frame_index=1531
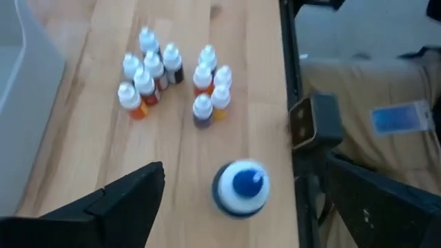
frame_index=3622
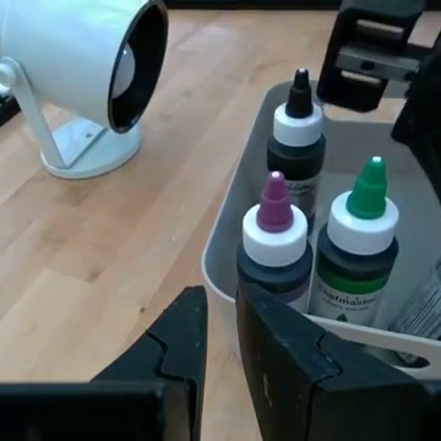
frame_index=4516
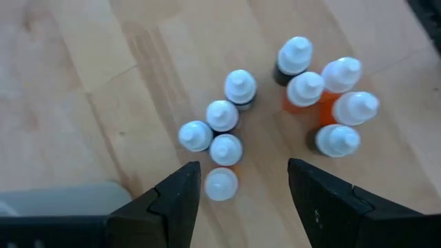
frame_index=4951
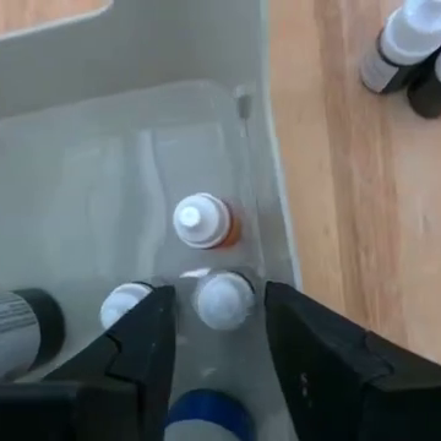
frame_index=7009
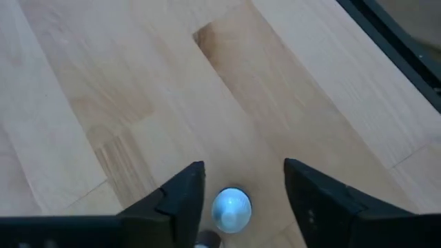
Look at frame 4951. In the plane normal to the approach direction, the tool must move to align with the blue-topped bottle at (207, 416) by 0.1 cm to the left and 5.1 cm down.
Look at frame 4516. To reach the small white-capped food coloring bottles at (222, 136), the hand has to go left.
